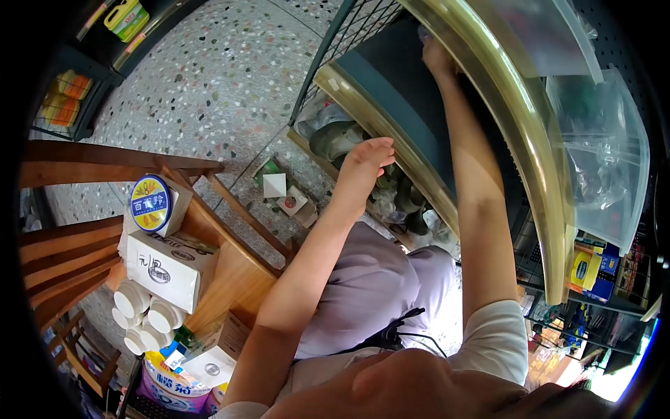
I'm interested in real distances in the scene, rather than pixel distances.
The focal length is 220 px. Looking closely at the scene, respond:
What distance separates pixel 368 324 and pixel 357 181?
0.806ft

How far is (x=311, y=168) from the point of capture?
71.5cm

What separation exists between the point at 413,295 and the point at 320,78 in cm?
38.6

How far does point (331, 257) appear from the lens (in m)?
0.296

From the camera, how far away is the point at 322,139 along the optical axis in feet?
1.603

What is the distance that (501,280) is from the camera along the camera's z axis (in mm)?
184

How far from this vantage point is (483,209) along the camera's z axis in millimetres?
242

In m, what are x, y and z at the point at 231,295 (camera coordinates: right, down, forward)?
(-0.195, 0.142, 0.311)

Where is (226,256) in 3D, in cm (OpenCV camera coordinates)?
(-18.9, 7.0, 30.0)

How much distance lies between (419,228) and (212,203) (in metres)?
0.691

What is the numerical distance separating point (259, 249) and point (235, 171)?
28.7 cm

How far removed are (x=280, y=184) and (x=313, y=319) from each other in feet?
1.225

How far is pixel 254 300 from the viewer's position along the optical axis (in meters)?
0.324

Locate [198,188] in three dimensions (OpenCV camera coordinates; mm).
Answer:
(-506, -84, 615)

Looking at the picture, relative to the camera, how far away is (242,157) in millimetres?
647

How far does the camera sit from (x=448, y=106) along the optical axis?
0.285 meters

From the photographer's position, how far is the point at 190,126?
1.853 ft
